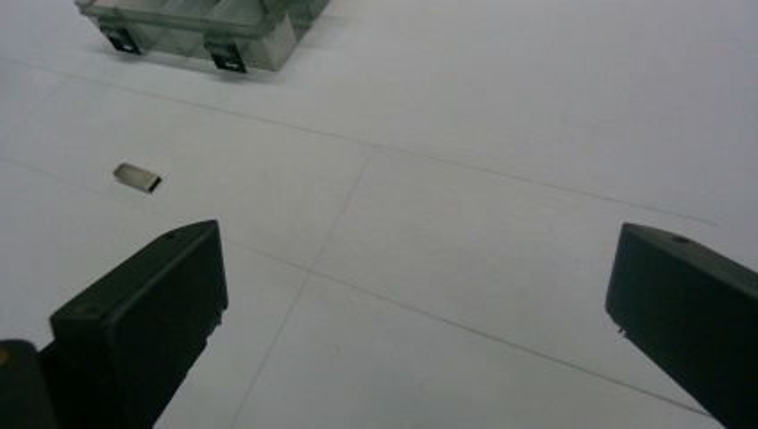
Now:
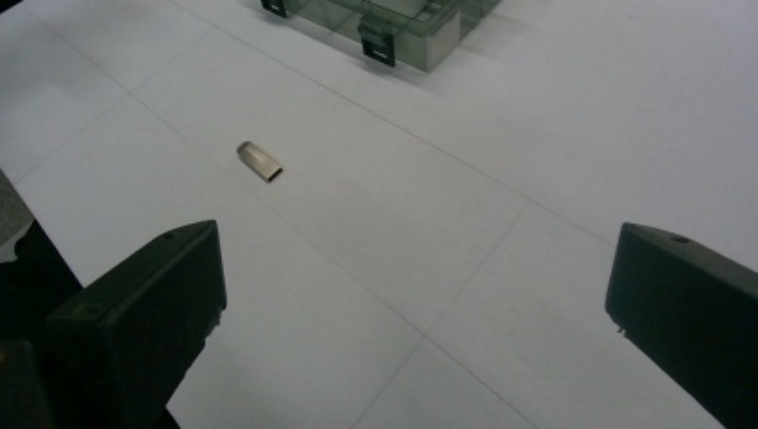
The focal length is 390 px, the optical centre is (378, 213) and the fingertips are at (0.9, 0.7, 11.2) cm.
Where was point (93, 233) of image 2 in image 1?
out of view
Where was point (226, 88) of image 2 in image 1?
[92, 125]
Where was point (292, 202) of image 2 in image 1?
[175, 203]
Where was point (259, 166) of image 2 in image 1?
[138, 182]
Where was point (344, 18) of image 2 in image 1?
[195, 44]
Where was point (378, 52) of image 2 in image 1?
[229, 64]
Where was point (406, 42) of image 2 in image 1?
[251, 49]
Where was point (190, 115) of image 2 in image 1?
[59, 156]
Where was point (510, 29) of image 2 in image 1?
[338, 24]
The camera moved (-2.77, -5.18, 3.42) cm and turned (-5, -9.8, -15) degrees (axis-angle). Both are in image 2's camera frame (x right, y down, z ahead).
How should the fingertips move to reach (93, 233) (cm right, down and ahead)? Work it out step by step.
Same point in image 1: out of view, so can't triangulate
Depth by eye: about 25.2 cm
Right of the camera: about -18.6 cm
Down from the camera: about 1.3 cm
From the fingertips = (right, down, depth) - fingertips = (-18.6, 1.3, 25.2) - (0.9, 0.7, 11.2) = (-19.5, 0.6, 14.0) cm
Would the fingertips close on that exact spot? no
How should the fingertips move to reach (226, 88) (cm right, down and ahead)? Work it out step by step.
Same point in image 1: (92, 125)
Lens distortion: small
Corrected for the turn = (92, 125) rotated by (5, 9.8, 15) degrees = (210, 40)
Disparity in y = 40 - 88 = -48 px
Pixels from centre = 40 - 213 = -173 px
Depth = (focal length * move down - pixels from centre * move ahead) / disparity = (390 * (-5.18) - (-173) * 3.42) / (-48) = (-2020.2 - (-591.66)) / (-48) = -1428.54 / (-48) = 29.8 cm
Right of the camera: about -11.7 cm
Down from the camera: about -9.7 cm
From the fingertips = (right, down, depth) - fingertips = (-11.7, -9.7, 29.8) - (0.9, 0.7, 11.2) = (-12.6, -10.4, 18.6) cm
Would the fingertips close on that exact spot? no
